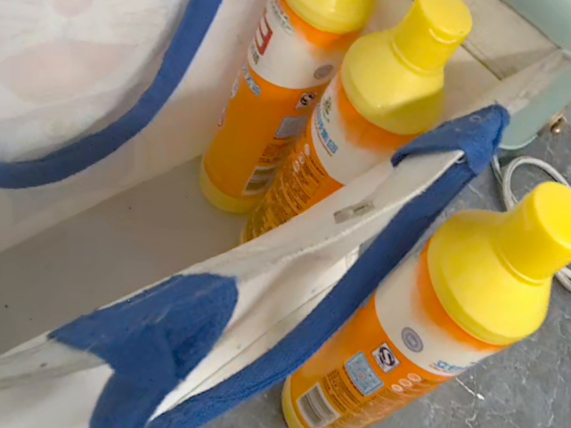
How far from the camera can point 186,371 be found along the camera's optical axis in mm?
157

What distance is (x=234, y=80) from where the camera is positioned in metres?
0.382

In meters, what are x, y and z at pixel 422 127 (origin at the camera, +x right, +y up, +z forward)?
(0.067, 0.040, 0.283)

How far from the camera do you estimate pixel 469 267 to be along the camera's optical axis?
0.234m

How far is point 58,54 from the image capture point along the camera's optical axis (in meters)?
0.308

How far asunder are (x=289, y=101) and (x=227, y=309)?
0.203 meters

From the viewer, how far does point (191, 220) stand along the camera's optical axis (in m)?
0.428

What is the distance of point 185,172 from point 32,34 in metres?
0.171

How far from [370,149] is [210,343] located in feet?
0.514

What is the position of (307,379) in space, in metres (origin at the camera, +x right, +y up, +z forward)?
(0.014, -0.086, 0.352)

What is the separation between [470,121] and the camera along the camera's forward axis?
23.4 centimetres

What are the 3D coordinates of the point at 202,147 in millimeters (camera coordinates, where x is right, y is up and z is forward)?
(-60, 48, 442)

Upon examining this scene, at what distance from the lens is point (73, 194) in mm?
377

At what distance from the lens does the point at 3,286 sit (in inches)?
14.45

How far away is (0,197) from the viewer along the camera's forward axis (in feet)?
1.104
